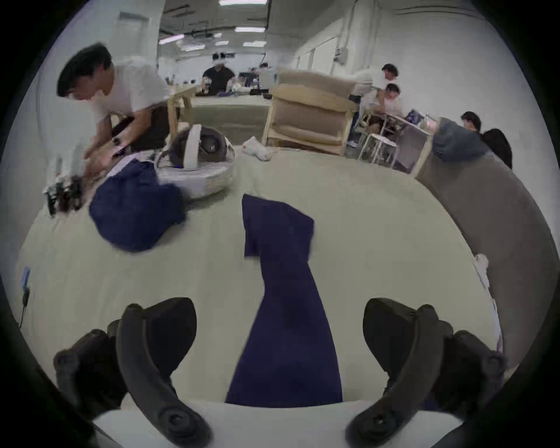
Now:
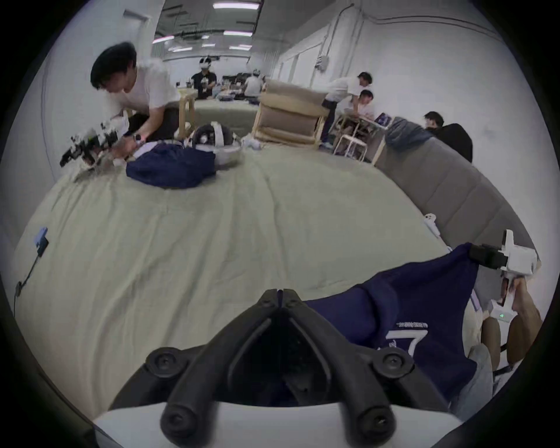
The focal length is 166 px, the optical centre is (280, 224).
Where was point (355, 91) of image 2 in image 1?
[380, 85]
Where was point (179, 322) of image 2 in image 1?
out of view
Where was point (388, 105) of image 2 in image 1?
[416, 100]
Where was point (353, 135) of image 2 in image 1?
[381, 133]
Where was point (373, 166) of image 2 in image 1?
[415, 180]
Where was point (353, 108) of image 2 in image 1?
[378, 103]
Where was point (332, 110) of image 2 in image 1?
[357, 104]
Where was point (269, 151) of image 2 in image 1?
[278, 163]
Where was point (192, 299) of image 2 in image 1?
out of view
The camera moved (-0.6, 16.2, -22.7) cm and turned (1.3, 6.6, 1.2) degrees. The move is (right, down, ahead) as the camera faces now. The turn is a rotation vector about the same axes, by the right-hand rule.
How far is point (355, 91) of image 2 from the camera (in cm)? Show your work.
In image 1: (380, 85)
Lens distortion: too large to triangulate
Estimated depth ≈ 174.8 cm
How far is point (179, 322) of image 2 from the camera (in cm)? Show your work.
In image 1: out of view, so can't triangulate
Estimated depth ≈ 19.2 cm
